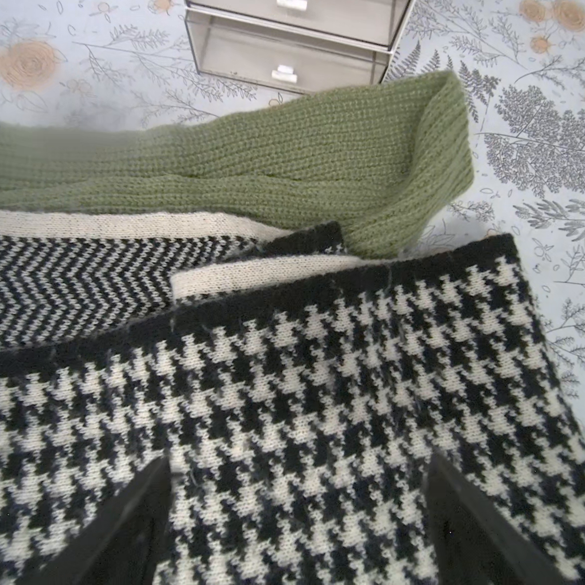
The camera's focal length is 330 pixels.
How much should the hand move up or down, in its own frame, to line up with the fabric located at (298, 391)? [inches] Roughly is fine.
Down: 2 inches.
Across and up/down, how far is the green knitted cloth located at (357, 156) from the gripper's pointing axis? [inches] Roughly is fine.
Right: 2 inches, up: 2 inches.
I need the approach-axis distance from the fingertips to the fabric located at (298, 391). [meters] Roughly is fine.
0.09 meters.
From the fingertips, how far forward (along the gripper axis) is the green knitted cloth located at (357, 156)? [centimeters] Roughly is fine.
23 centimeters.
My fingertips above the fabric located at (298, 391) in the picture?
No.
